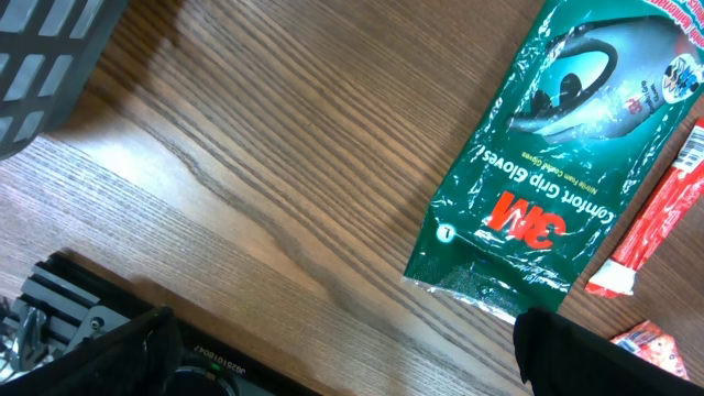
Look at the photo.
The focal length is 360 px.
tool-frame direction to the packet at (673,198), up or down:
down
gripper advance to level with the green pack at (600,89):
17 cm
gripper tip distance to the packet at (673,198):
30 cm
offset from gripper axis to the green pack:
right by 17 cm and up by 3 cm
